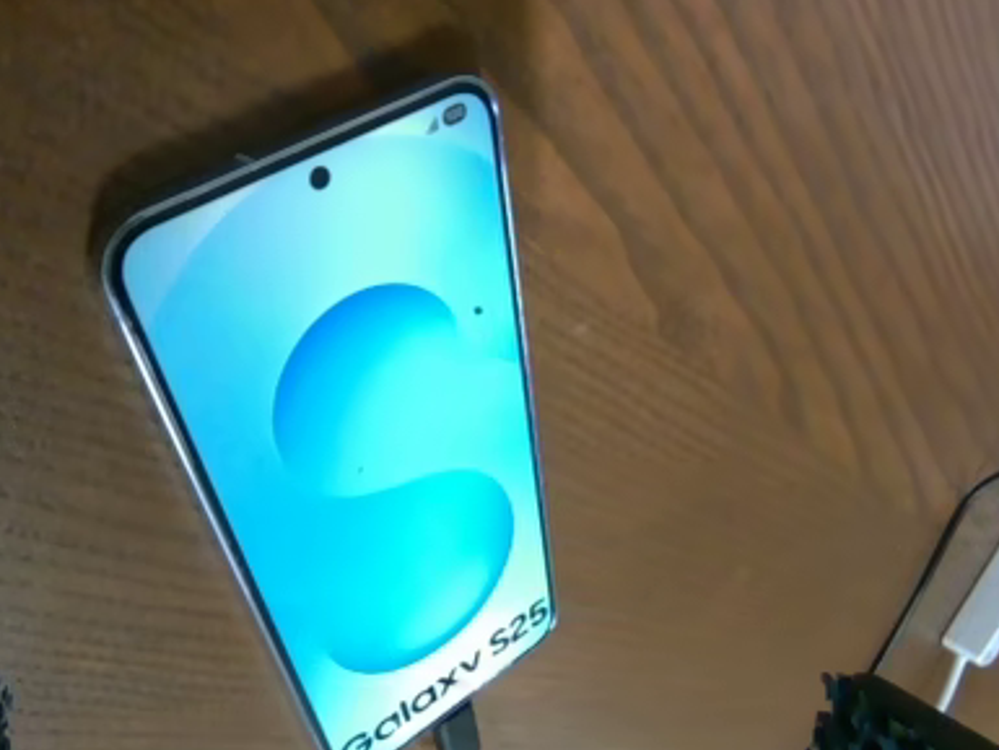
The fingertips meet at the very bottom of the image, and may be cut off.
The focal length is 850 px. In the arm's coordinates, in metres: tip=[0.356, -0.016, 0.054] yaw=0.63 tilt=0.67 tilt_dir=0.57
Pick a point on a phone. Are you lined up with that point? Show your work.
Phone: pixel (310, 278)
Spot straight below the gripper: (152, 485)
Error right in the image ≈ 0.026 m
Error up in the image ≈ 0.033 m
Image right, in the arm's axes = (cos(yaw), sin(yaw)) = (cos(0.63), sin(0.63)) = (0.808, 0.589)
Image up, in the arm's axes = (-sin(yaw), cos(yaw)) = (-0.589, 0.808)
Move = error right × image right + error up × image up = 0.026 × (0.808, 0.589) + 0.033 × (-0.589, 0.808) = (0.002, 0.042) m
Target = tip + move = (0.356, -0.016) + (0.002, 0.042) = (0.358, 0.026) m
Length of the move = √(0.002² + 0.042²) = 0.042 m
Lined up (within 0.02 m)? 0.042 ≥ 0.02, so no
